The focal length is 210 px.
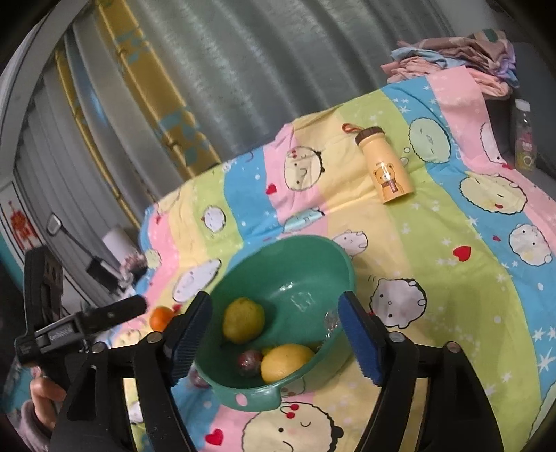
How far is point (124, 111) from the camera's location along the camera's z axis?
80.0 centimetres

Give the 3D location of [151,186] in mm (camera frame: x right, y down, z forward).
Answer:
(-684, -282, 1006)

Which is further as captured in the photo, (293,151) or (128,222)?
(128,222)

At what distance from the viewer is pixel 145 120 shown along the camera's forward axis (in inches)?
34.20

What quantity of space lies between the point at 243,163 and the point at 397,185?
377mm

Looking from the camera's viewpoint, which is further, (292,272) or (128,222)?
(128,222)

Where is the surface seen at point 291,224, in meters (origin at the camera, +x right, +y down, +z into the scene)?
(0.035, -0.031, 0.510)

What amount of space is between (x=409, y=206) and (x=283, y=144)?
0.969 feet

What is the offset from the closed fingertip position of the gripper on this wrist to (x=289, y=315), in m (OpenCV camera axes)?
(0.017, 0.071, 0.153)

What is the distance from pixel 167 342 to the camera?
0.232 ft

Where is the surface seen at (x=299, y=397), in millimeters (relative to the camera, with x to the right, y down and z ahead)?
(24, 167, 178)

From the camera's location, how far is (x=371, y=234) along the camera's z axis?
32.1cm

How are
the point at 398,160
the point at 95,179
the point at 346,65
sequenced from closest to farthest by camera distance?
the point at 398,160 → the point at 346,65 → the point at 95,179

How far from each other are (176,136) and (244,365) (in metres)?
1.00

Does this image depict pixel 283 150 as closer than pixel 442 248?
No

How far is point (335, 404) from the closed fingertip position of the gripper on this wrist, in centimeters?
13.6

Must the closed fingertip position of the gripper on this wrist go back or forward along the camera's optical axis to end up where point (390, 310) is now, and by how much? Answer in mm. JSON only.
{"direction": "forward", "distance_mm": 75}

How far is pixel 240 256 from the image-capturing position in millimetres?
499

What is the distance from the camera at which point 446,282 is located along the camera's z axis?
18.5 cm

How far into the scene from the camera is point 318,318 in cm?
25.4

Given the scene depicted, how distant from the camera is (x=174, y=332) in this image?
7.8 cm

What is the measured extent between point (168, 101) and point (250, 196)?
0.78 m

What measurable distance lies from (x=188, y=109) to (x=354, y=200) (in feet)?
2.94

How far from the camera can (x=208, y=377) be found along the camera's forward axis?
0.17 meters

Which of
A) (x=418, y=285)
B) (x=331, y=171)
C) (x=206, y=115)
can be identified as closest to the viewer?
(x=418, y=285)

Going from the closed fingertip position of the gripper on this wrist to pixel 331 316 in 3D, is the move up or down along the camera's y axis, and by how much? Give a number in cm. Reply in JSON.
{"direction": "down", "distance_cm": 4.9}

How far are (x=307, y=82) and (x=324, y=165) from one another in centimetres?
58.0
